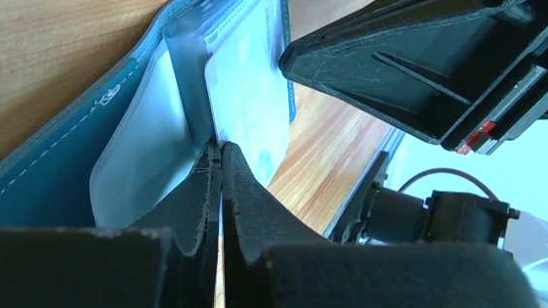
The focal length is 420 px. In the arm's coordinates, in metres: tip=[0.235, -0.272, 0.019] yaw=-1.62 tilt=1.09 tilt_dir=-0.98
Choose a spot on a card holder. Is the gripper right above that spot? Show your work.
Card holder: pixel (31, 194)
Spot straight below the gripper: (184, 139)
Offset right in the image ≈ -0.065 m
Offset up in the image ≈ 0.012 m (as if seen from straight overhead; perspective puts the point's pixel below the landing spot)
Image right, in the arm's axes = (cos(yaw), sin(yaw)) = (cos(-1.62), sin(-1.62)) = (-0.049, -0.999)
Image up, in the arm's axes = (-sin(yaw), cos(yaw)) = (0.999, -0.049)
Move = offset right × image right + offset up × image up = -0.065 × (-0.049, -0.999) + 0.012 × (0.999, -0.049) = (0.015, 0.064) m
Goal = tip + move = (0.235, -0.272) + (0.015, 0.064) = (0.250, -0.208) m
Length of the move = √(0.015² + 0.064²) = 0.066 m
Lined up (within 0.02 m)? 0.066 ≥ 0.02, so no
